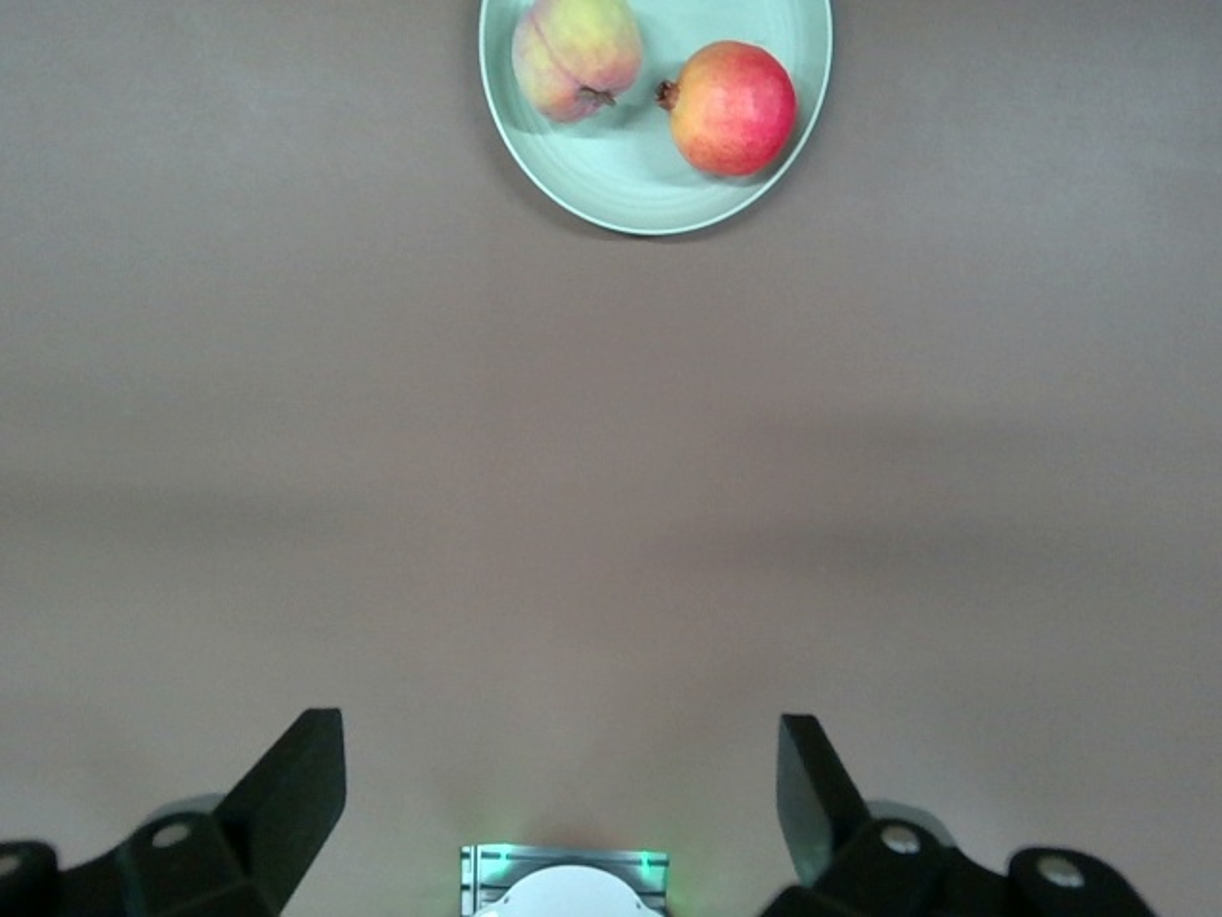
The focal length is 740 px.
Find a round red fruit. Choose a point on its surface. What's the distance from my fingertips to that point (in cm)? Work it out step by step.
Where the fingertips would meet: pixel (567, 730), depth ≈ 16.4 cm
Round red fruit: pixel (736, 107), depth ≈ 43.1 cm
Forward = object depth - fingertip depth = 43.1 - 16.4 = 26.7 cm
Right of the fingertips ≈ 8.1 cm
Down from the fingertips ≈ -26.7 cm
Distance = sqrt(forward^2 + right^2 + down^2) = sqrt(26.7^2 + 8.1^2 + (-26.7)^2) = 38.6 cm
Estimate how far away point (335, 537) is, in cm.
58.4
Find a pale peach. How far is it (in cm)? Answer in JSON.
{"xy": [577, 50], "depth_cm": 43.1}
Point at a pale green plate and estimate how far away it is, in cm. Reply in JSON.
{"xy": [631, 191], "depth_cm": 50.9}
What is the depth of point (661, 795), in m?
0.640
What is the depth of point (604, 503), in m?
0.570
